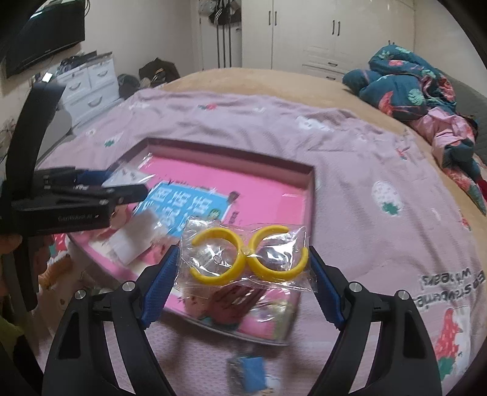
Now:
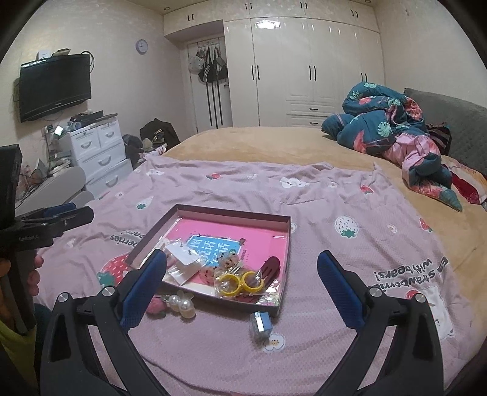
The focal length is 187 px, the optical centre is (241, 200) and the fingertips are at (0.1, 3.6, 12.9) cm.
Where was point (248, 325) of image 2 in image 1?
[228, 360]
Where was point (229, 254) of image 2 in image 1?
[208, 218]
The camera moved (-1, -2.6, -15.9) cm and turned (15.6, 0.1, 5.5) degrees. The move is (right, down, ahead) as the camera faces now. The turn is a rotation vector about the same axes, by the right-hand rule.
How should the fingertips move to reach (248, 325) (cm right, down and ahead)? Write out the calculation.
In image 1: (228, 360)
Lens distortion: too large to triangulate
Estimated depth ~ 23.8 cm
Right of the camera ~ 1.1 cm
Down from the camera ~ 19.1 cm
From the fingertips = (right, down, depth) - fingertips = (1.1, 19.1, 23.8) - (0.1, 3.6, 12.9) = (1.0, 15.5, 10.9) cm
Would the fingertips close on that exact spot? no
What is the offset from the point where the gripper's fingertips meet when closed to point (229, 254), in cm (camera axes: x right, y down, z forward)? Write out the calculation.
In image 1: (208, 218)
Lens distortion: too large to triangulate
Estimated depth ~ 34.7 cm
Right of the camera ~ -2.3 cm
Down from the camera ~ 10.3 cm
From the fingertips = (right, down, depth) - fingertips = (-2.3, 10.3, 34.7) - (0.1, 3.6, 12.9) = (-2.4, 6.7, 21.8) cm
Would the fingertips close on that exact spot? no
